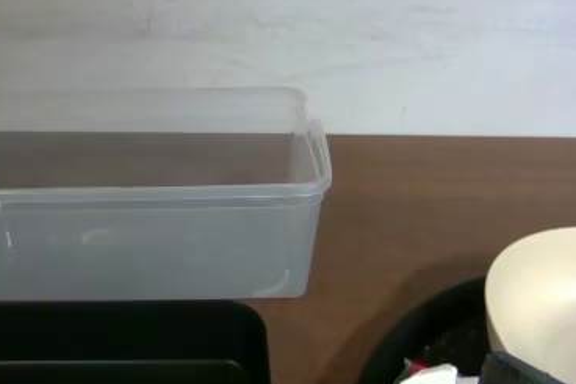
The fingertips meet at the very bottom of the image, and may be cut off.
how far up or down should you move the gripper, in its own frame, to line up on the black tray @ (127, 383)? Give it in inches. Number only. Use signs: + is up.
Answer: -6.0
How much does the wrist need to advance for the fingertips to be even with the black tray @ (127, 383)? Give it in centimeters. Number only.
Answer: 14.9
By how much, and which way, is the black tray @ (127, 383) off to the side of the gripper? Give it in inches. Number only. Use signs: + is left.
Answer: +2.5
